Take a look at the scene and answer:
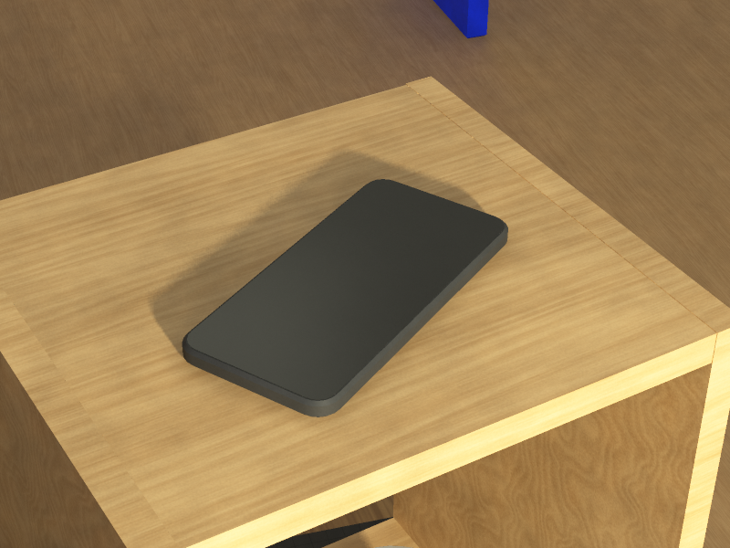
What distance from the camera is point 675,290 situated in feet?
2.122

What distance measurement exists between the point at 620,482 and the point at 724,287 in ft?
5.527

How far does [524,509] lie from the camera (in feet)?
2.666

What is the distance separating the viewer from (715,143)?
8.825 ft

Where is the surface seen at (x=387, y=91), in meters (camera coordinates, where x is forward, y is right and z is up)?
(0.782, 0.011, 0.091)

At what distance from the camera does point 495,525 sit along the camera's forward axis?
2.778 feet

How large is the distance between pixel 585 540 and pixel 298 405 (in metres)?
0.244

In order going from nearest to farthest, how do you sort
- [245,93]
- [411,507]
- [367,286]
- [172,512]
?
[172,512], [367,286], [411,507], [245,93]

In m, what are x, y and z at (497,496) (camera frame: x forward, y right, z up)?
(0.835, 0.071, -0.119)

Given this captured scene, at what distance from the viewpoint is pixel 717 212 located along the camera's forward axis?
99.07 inches

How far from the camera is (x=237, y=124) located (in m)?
2.726

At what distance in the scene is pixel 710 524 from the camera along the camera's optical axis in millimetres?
1944

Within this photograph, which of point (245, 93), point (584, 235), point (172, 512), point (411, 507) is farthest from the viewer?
point (245, 93)

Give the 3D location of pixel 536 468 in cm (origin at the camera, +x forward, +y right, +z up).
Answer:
(78.9, 8.7, -9.9)

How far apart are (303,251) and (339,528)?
0.367 meters

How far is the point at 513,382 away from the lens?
1.964 feet

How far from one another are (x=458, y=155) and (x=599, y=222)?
0.268ft

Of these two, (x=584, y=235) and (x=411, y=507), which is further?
(x=411, y=507)

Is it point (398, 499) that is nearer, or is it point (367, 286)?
point (367, 286)

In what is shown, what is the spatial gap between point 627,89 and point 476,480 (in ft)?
6.842

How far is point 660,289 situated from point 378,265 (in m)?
0.118

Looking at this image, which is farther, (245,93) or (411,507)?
(245,93)

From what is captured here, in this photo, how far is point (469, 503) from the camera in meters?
0.867
